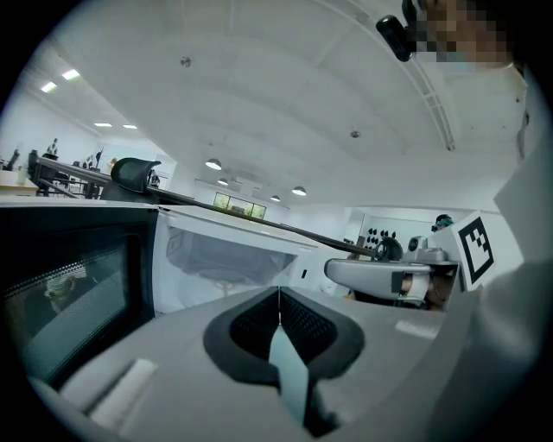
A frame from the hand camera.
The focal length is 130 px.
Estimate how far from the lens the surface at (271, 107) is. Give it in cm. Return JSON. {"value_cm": 221.0}
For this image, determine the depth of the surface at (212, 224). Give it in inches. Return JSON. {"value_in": 8.6}
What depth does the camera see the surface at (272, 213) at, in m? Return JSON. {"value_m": 5.441}
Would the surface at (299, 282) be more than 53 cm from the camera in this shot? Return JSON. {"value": false}
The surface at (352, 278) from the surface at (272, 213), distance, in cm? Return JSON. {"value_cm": 536.0}
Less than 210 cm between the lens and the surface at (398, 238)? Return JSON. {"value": false}
